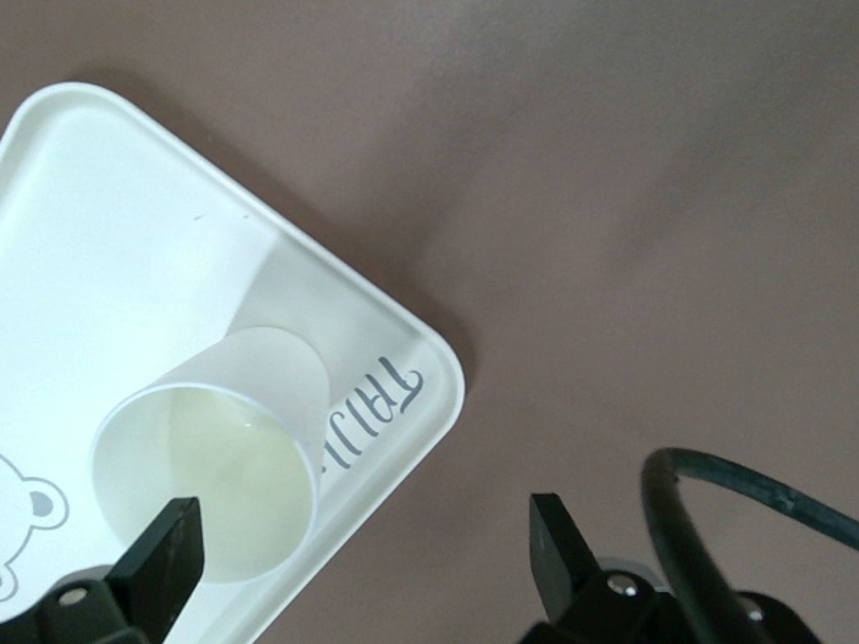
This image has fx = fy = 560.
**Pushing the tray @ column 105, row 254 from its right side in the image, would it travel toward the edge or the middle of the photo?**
the edge

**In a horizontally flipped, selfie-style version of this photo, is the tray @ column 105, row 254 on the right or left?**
right

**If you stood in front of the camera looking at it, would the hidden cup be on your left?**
no

